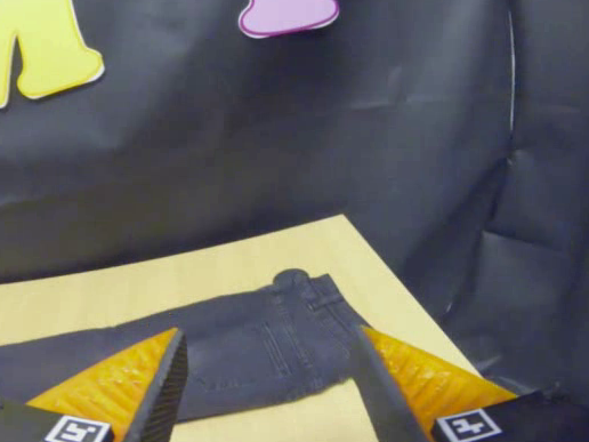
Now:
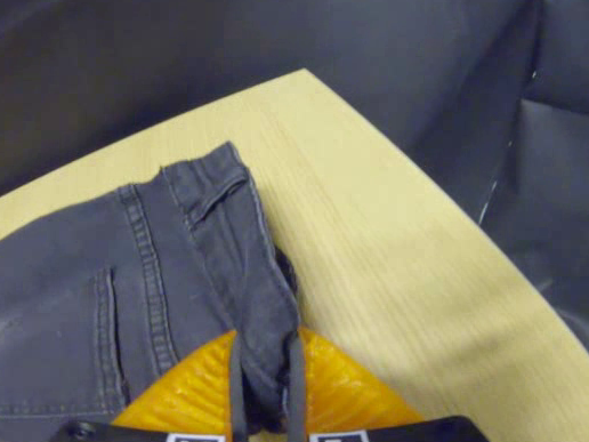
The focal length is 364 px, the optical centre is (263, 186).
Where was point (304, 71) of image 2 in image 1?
[342, 216]
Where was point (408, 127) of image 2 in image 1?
[399, 249]
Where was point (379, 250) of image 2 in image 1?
[381, 321]
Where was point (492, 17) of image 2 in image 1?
[467, 180]
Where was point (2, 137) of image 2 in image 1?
[131, 224]
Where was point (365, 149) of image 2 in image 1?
[377, 272]
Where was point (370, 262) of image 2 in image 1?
[377, 325]
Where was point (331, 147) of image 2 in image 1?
[359, 270]
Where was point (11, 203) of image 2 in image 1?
[130, 272]
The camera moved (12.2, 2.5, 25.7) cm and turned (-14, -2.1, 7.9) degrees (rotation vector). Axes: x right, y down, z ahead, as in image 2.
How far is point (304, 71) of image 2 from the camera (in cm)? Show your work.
Match in image 1: (342, 216)
Lens distortion: too large to triangulate
Depth ≈ 42.7 cm
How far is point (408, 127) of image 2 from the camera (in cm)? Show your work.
Match in image 1: (399, 249)
Lens distortion: too large to triangulate
Depth ≈ 48.3 cm
